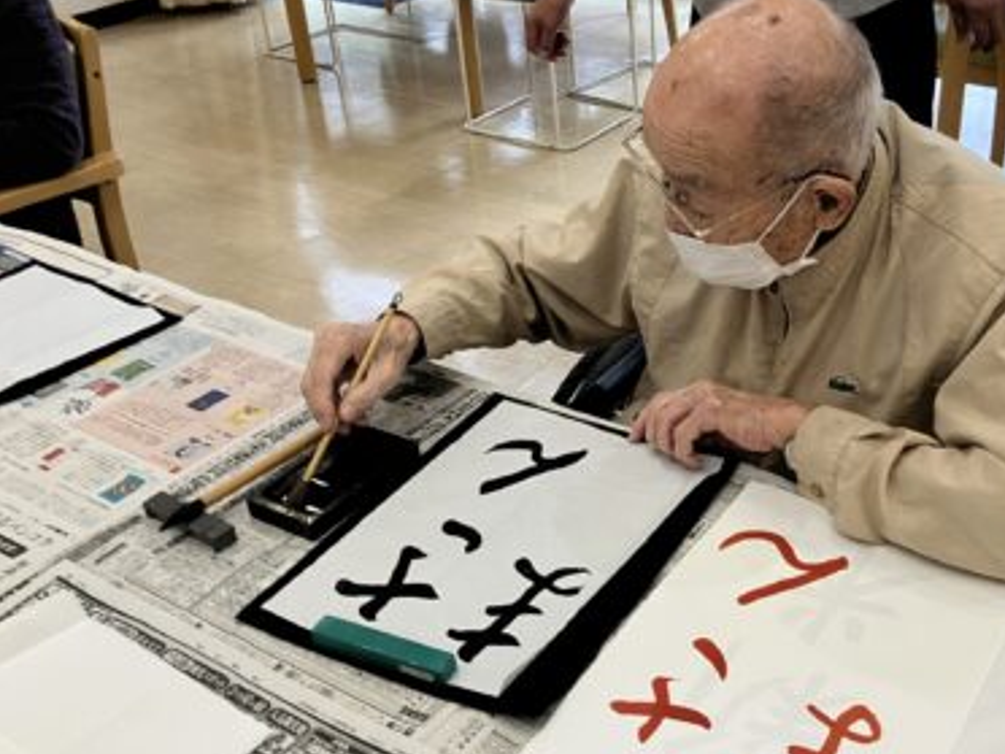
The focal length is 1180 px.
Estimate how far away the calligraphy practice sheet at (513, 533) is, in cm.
100.7
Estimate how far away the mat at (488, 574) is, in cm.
100.7
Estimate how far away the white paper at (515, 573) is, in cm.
100.7
